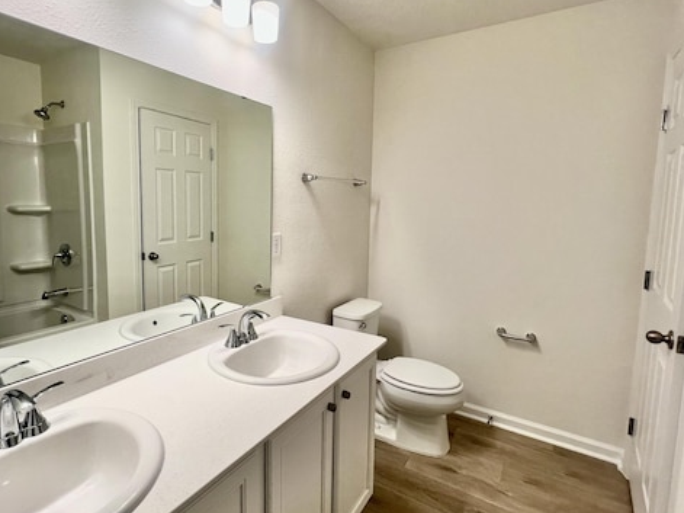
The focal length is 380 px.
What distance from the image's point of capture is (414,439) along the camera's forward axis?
6.97ft

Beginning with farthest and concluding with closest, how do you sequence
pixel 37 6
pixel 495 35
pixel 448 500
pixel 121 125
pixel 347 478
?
pixel 495 35 → pixel 448 500 → pixel 347 478 → pixel 121 125 → pixel 37 6

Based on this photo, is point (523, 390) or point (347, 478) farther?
point (523, 390)

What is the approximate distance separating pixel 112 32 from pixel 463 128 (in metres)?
1.88

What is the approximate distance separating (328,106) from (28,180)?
1534 mm

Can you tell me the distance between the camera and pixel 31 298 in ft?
3.06

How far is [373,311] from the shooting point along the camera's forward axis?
7.62 feet

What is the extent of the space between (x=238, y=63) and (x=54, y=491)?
149 centimetres

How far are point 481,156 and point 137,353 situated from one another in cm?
204

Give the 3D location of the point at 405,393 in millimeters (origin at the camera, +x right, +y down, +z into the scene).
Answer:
(308, 685, 1996)

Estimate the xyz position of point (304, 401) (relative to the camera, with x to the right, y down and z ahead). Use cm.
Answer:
(-11, 40, 105)

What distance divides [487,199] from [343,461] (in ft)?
5.33

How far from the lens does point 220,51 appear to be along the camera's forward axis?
1381 millimetres

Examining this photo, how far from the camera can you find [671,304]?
1417 mm

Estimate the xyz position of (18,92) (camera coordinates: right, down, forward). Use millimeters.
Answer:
(-822, -416, 851)

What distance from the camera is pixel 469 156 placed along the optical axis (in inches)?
90.5

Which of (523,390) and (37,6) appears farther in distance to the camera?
(523,390)

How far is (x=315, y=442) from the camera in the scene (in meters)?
1.17

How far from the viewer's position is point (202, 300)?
1.45 metres

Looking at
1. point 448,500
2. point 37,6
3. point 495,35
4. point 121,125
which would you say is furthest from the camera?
point 495,35

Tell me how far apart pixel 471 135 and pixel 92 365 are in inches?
86.0

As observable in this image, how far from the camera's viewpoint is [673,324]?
1.35 m

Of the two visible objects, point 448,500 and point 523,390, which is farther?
point 523,390
